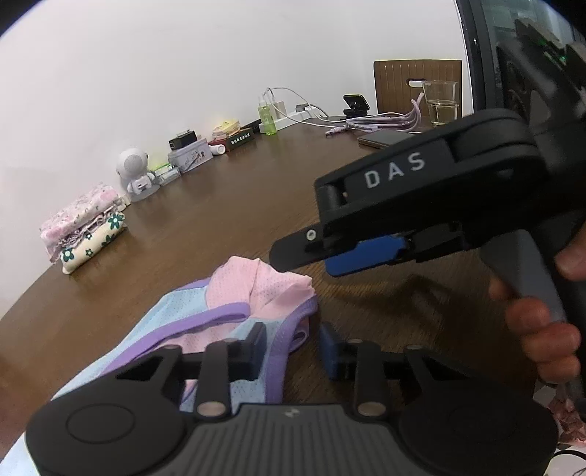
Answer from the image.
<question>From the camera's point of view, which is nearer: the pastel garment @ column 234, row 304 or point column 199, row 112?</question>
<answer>pastel garment @ column 234, row 304</answer>
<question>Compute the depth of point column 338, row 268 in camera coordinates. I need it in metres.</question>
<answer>0.182</answer>
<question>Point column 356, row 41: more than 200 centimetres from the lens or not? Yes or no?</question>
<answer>No</answer>
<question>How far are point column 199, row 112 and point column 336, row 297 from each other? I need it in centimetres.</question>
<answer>76.1</answer>
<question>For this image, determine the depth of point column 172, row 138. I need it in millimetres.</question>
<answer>668</answer>
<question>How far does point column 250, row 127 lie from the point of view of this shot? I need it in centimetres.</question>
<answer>74.0</answer>
